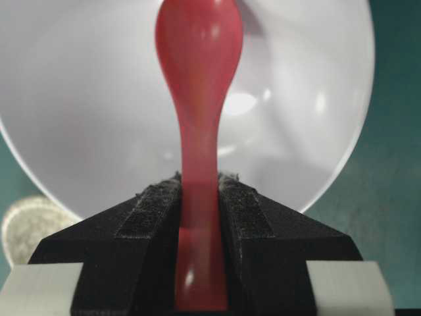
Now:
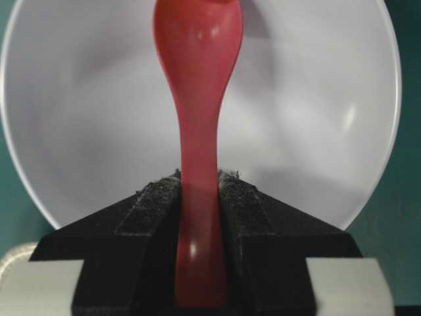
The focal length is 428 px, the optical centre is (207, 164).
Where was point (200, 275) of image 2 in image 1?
moved
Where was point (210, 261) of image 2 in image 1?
moved
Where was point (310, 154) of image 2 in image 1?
[305, 115]
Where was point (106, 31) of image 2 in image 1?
out of view
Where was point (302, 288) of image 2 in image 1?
on the gripper
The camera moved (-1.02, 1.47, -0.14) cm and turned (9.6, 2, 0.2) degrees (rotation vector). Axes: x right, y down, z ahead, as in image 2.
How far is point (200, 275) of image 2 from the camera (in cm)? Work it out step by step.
Match in image 1: it moved, so can't triangulate
Depth ~ 13.9 cm
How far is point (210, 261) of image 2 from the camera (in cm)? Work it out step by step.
Match in image 1: it moved, so can't triangulate
Depth ~ 14.0 cm
